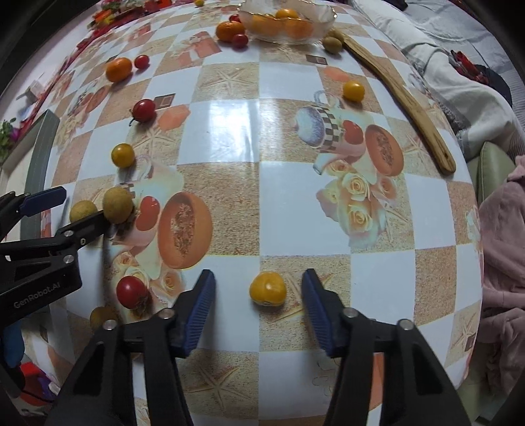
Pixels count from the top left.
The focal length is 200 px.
1. gripper aperture needed for the small yellow tomato?
0.8 in
2. Which of the small yellow tomato and the long wooden spatula is at the greater distance from the camera?
The long wooden spatula
